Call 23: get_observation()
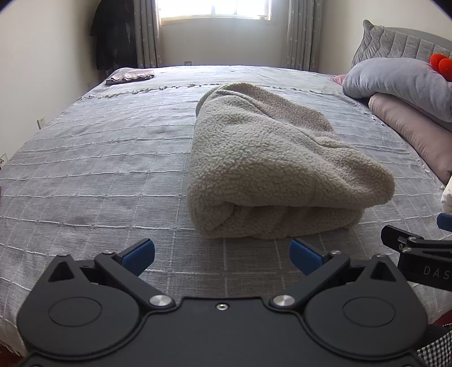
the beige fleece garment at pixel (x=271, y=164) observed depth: 21.1 centimetres
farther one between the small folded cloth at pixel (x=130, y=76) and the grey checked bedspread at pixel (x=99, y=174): the small folded cloth
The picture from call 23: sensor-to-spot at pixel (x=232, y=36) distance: 199.6 centimetres
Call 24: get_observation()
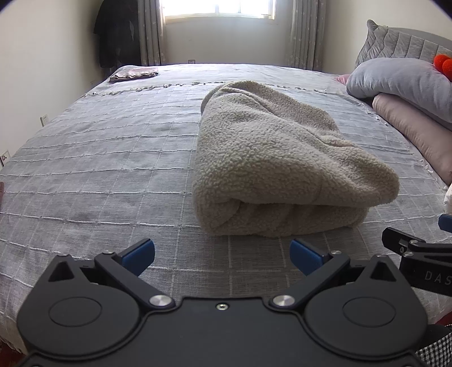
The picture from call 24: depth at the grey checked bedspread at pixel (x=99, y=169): 39.9 centimetres
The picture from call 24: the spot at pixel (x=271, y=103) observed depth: 34.5 centimetres
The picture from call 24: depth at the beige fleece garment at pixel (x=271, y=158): 21.2 centimetres
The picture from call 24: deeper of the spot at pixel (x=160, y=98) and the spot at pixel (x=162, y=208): the spot at pixel (x=160, y=98)
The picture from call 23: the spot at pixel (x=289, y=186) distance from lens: 21.0 centimetres
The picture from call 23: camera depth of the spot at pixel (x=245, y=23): 188.8 centimetres
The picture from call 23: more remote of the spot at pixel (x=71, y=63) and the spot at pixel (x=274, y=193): the spot at pixel (x=71, y=63)
